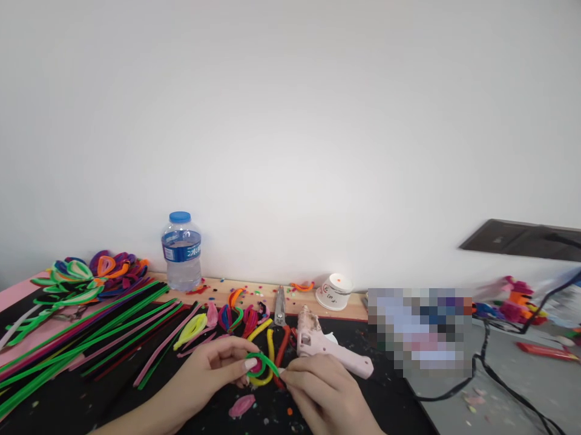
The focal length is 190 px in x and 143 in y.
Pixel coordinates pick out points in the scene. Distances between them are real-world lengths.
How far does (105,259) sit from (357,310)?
550 mm

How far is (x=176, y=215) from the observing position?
0.281 meters

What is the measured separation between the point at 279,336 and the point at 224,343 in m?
0.115

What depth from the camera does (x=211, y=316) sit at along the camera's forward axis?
1.065 feet

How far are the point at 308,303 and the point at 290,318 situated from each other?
0.200ft

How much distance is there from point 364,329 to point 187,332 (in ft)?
1.039

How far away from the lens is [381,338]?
41.6 cm

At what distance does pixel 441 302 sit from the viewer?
0.428m

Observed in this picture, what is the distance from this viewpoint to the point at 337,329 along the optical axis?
0.366m

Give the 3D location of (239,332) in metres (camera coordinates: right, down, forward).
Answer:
(-0.091, 0.267, 0.322)

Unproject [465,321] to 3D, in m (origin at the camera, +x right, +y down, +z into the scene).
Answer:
(0.316, 0.256, 0.393)

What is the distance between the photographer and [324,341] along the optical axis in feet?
1.021

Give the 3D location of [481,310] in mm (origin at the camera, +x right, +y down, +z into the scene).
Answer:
(394, 260, 453)

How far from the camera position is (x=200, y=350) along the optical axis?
23.2cm

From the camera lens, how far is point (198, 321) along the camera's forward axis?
312 millimetres

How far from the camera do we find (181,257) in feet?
0.999

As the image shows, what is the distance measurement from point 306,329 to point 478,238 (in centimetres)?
37.2

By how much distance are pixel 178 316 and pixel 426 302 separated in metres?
0.506
